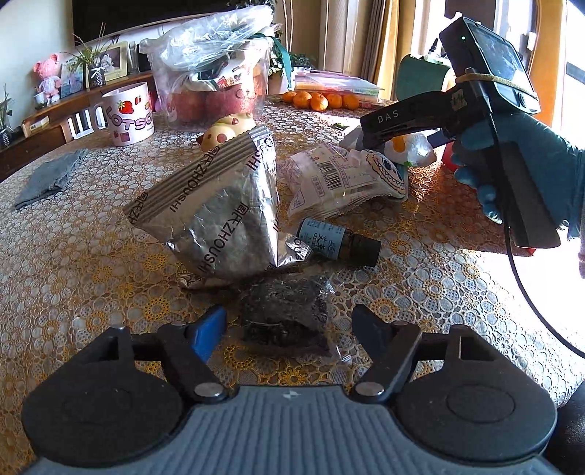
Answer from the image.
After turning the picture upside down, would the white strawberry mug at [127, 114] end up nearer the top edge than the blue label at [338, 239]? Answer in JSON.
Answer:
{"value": "no"}
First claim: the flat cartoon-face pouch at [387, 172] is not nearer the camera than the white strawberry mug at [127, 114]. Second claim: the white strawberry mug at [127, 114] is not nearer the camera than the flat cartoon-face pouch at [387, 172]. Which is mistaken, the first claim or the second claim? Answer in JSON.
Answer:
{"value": "the first claim"}
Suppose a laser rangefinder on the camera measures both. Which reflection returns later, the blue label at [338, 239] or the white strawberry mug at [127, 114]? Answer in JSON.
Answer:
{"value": "the white strawberry mug"}
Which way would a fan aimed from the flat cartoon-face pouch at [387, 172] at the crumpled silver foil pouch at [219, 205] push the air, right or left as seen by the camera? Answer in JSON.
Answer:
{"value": "left"}
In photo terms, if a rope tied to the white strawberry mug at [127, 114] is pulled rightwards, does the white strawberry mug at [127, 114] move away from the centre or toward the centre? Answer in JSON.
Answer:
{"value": "toward the centre"}
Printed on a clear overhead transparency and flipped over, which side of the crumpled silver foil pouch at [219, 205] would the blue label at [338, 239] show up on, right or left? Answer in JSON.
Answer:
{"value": "left"}
